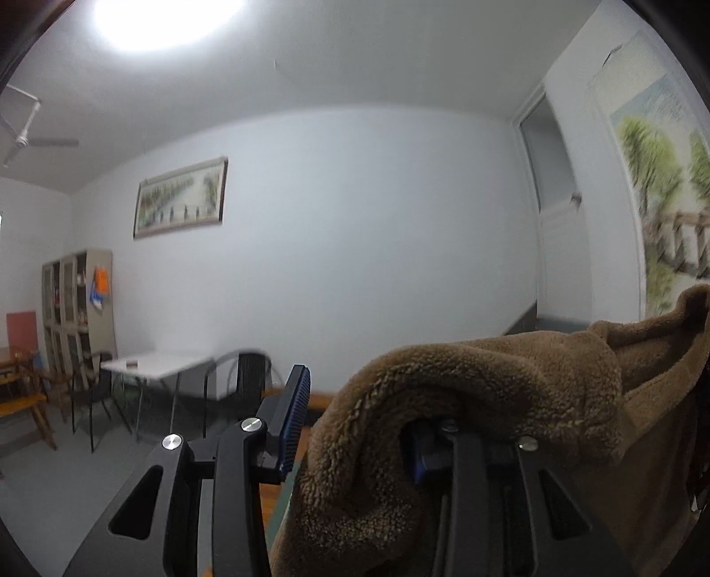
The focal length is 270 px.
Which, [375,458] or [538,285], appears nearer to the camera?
[375,458]

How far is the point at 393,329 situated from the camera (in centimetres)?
211.8

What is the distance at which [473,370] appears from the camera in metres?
0.073

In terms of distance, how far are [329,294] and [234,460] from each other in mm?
2076

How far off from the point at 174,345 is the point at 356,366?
1736mm

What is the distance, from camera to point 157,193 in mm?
2149

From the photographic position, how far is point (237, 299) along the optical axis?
2.163 meters

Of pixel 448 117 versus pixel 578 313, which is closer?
pixel 578 313

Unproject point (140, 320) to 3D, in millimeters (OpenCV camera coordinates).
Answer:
(-2172, 191, 2225)

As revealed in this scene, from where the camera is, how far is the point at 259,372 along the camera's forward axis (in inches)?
80.69

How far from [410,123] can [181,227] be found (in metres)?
2.331

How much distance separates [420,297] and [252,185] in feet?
5.620

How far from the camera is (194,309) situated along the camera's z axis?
2.186 meters

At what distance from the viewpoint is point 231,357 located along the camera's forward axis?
2.171 metres

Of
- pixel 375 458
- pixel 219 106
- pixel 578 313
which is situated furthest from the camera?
pixel 219 106

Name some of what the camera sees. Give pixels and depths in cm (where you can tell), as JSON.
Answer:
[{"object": "grey cabinet", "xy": [75, 306]}, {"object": "white folding table", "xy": [155, 365], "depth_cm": 171.1}, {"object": "door", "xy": [559, 248], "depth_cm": 176.0}, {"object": "wooden bench", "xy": [21, 403]}, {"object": "brown fleece garment", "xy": [488, 399], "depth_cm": 7.2}]

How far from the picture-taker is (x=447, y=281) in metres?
2.098

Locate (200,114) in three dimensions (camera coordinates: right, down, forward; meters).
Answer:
(-1.389, -1.757, 1.826)
